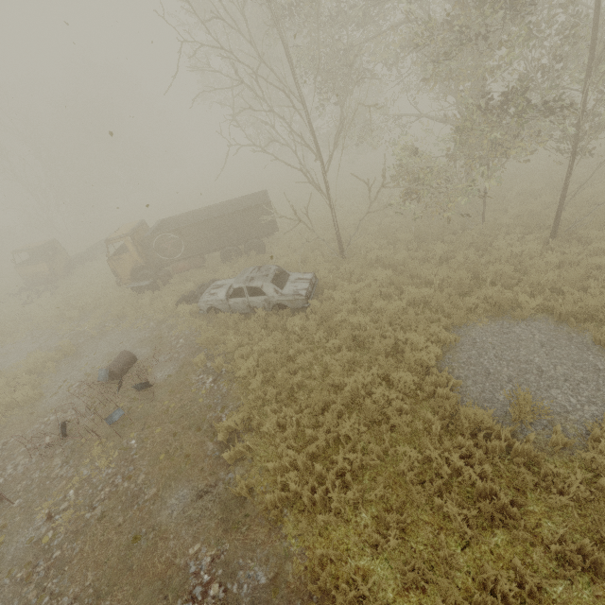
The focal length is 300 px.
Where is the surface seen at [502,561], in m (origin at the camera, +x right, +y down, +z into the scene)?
(2.77, 3.60, 4.19)

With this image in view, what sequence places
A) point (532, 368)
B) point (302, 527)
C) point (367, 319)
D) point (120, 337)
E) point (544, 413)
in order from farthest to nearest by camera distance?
point (120, 337) > point (367, 319) > point (532, 368) > point (544, 413) > point (302, 527)

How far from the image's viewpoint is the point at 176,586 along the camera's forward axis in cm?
482

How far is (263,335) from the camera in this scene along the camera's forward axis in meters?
9.54

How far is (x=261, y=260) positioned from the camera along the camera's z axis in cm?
1409

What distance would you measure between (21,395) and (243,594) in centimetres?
964

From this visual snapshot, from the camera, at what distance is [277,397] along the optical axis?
726 cm

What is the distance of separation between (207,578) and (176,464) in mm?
2362

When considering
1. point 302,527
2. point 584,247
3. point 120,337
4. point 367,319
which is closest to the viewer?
point 302,527

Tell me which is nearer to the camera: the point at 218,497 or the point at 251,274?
the point at 218,497

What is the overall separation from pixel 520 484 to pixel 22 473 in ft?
35.4

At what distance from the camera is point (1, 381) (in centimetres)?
1014

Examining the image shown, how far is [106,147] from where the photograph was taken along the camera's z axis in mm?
31922

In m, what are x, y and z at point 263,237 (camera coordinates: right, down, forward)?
(-2.01, -3.31, 15.48)

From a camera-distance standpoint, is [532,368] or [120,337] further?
[120,337]

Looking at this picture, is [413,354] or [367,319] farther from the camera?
[367,319]

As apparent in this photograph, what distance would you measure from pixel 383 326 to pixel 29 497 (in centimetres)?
937

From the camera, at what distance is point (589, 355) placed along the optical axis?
6.49 meters

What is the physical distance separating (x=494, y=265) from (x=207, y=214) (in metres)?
13.5

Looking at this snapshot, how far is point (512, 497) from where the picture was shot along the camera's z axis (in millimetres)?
4555

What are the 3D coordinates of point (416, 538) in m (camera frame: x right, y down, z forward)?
(1.74, 3.60, 4.62)

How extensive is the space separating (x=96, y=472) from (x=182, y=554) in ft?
10.6
